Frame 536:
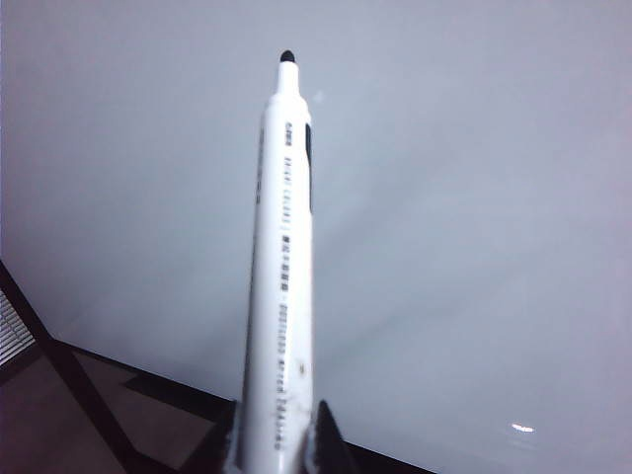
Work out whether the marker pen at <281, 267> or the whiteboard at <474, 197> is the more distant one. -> whiteboard
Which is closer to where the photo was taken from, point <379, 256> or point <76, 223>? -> point <379, 256>
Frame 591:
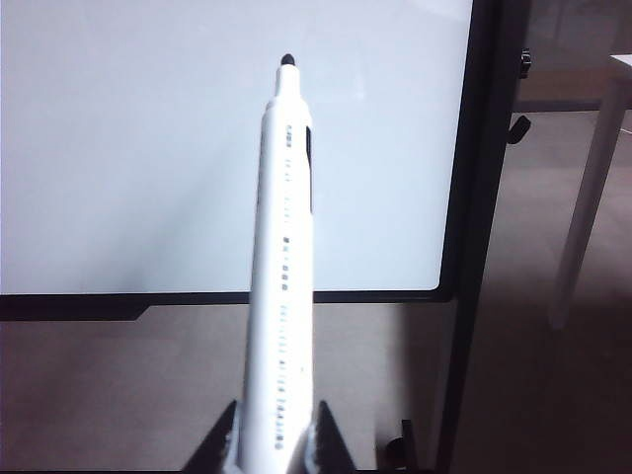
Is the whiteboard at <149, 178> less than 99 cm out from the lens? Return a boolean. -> true
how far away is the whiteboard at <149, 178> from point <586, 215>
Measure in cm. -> 120.6
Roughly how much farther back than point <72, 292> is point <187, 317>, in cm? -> 108.0
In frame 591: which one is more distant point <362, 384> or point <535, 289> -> point <535, 289>
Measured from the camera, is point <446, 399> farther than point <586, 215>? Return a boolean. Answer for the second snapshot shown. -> false
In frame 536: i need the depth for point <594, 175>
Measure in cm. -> 26.1
